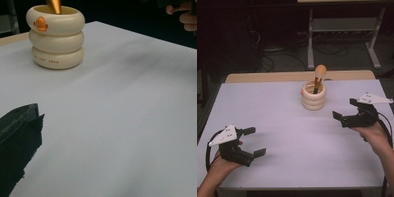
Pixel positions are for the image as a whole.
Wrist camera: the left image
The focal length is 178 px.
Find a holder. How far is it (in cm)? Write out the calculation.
Position in the image: (56, 36)
Edge pixels: (29, 34), (83, 34)
Span in pixels = 83 - 29 = 54 px
Physical span ~ 9.6 cm
Distance from the camera = focal length * physical span / span in pixels = 178 * 9.6 / 54 = 31.6 cm
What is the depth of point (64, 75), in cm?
33.2
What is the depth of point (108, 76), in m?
0.348
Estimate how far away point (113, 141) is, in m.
0.220
